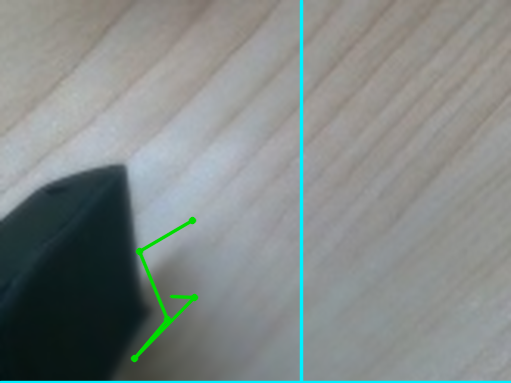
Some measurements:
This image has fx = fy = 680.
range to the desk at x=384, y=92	0.119 metres
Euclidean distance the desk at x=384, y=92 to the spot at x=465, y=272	0.036 metres
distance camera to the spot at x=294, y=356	0.100 metres
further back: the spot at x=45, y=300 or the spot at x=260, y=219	the spot at x=260, y=219
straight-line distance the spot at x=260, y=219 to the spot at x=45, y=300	0.045 metres
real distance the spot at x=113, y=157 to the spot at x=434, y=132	0.055 metres
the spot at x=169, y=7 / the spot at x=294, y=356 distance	0.072 metres
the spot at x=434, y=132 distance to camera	0.115 metres
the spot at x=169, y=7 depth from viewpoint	0.134 metres
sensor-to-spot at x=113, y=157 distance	0.119 metres
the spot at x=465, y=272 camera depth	0.102 metres
